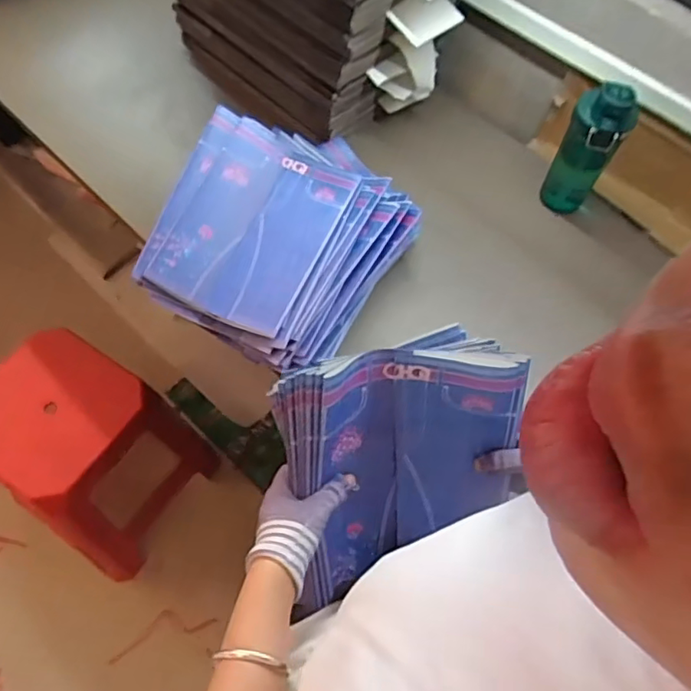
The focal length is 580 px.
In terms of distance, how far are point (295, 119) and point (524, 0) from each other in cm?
40.6

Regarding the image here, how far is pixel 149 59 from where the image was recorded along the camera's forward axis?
115.7 cm

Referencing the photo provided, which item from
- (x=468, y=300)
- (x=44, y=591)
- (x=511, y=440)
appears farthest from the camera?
(x=44, y=591)

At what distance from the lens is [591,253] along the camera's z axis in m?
0.87

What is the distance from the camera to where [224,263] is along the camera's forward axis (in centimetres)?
80.1

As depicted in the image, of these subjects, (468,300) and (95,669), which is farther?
(95,669)

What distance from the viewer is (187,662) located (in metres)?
1.31

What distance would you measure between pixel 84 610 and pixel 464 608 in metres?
1.41

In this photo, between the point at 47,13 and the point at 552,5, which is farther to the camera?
the point at 47,13

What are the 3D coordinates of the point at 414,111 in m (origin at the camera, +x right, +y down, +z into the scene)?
(0.125, -0.423, 1.055)

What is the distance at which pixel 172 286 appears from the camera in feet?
2.53

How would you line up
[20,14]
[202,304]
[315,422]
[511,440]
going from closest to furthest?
[315,422] < [511,440] < [202,304] < [20,14]

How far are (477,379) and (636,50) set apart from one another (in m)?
0.61

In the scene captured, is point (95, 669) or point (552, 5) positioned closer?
point (552, 5)

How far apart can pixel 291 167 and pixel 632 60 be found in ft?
1.68

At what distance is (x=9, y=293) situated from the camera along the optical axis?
6.366 ft

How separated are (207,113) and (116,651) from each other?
118.0cm

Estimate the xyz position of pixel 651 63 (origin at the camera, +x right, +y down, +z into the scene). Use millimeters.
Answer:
(433, -399, 825)

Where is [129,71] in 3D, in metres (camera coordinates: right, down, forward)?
(-0.419, -0.532, 1.133)

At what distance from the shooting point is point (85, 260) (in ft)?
5.91

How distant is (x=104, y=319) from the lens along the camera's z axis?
2.05 metres

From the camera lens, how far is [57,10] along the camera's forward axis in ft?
4.00
